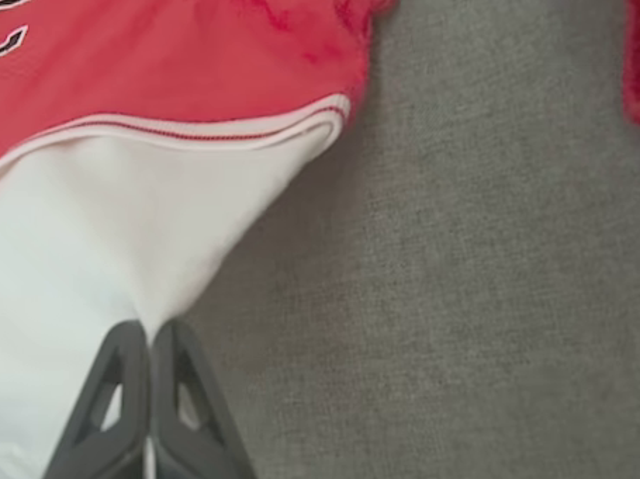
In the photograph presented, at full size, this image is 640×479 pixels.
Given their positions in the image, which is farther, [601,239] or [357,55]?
[357,55]

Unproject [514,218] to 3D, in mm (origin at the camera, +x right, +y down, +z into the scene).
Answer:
(45, -5, 178)

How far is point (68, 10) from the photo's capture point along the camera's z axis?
248mm

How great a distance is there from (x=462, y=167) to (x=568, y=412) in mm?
63

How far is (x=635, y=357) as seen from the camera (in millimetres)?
162

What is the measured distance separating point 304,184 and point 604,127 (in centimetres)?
7.3

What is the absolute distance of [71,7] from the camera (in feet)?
0.814

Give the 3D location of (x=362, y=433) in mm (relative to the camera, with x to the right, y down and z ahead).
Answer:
(10, 48, 174)

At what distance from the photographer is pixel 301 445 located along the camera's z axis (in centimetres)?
17.7

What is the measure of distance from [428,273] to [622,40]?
2.85 inches

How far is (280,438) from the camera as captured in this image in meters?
0.179

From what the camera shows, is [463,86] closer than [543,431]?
No

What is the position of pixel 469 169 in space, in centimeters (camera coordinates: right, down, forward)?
(3.6, -1.7, 18.6)

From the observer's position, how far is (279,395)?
0.182m

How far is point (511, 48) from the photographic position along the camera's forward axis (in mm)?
193

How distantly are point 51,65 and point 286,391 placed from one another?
0.145 m

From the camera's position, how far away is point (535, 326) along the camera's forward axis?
170mm

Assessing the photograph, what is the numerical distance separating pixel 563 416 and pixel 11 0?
0.820 feet

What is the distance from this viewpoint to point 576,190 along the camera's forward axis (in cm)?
17.6

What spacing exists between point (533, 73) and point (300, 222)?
6.9 cm

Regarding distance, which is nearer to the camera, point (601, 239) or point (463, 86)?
point (601, 239)
